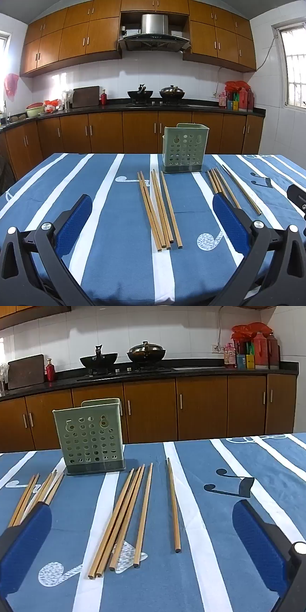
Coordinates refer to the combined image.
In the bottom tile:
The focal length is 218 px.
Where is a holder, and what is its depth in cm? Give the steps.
Location: (93, 439)
Opposite edges: (59, 440), (122, 434)
Size in the image = √((122 − 59)² + (440 − 434)²) = 63 px
Real size ≈ 12.9 cm
Depth = focal length × real size / size in the image = 218 × 12.9 / 63 = 44.6 cm
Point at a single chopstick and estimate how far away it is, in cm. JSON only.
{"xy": [173, 506], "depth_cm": 32.0}
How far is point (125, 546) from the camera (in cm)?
25.4
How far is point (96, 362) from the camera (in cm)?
159.3
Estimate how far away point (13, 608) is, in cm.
15.2
